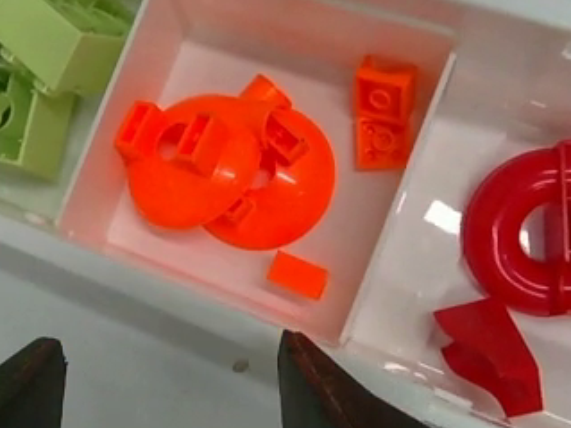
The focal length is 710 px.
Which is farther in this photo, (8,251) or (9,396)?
(8,251)

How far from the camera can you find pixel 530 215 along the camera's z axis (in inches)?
8.34

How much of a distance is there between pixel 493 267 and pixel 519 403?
40mm

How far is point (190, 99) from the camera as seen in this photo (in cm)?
22.4

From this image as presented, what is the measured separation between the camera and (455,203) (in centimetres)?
22.1

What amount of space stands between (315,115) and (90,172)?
0.243ft

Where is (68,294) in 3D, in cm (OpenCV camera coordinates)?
(-7.4, 2.8, 23.4)

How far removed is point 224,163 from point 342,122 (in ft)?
0.15

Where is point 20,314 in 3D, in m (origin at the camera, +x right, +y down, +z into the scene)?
(-0.092, 0.035, 0.235)

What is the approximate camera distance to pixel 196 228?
0.23 meters

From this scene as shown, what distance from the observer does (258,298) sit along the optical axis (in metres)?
0.22

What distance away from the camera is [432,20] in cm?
18.5

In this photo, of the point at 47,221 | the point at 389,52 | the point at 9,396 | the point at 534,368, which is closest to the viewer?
the point at 9,396

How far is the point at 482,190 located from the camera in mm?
212

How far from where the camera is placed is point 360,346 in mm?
217

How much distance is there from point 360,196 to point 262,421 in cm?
7.7

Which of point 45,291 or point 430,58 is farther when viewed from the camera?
point 45,291

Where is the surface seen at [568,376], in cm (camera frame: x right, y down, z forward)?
(8.1, 4.7, 21.3)

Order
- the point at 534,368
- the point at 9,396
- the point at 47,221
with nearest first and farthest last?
the point at 9,396 < the point at 534,368 < the point at 47,221

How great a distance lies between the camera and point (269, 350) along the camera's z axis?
6.41 inches

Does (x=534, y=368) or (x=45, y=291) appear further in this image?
(x=45, y=291)

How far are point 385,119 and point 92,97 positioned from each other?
0.311 feet

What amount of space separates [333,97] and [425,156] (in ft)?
0.11
